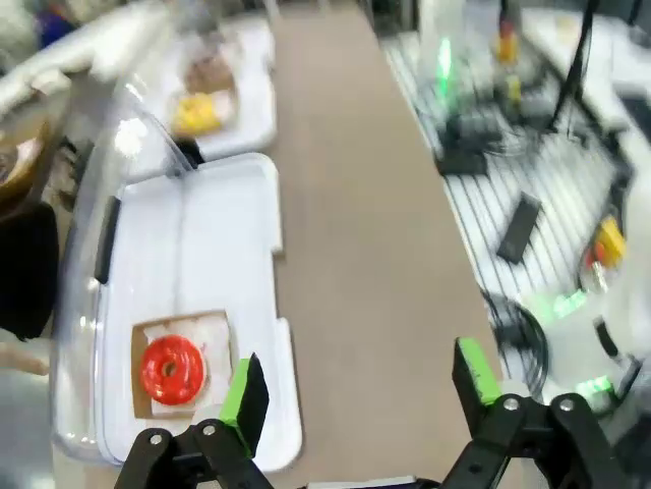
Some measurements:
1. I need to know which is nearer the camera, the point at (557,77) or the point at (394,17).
The point at (557,77) is closer to the camera.
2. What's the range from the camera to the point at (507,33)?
It's 32.5 inches away.
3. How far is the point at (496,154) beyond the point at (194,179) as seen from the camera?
by 4.7 inches
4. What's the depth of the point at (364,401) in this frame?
The depth is 15.9 inches.
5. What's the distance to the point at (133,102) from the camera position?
About 17.6 inches.
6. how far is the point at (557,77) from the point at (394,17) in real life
About 73.0 inches.
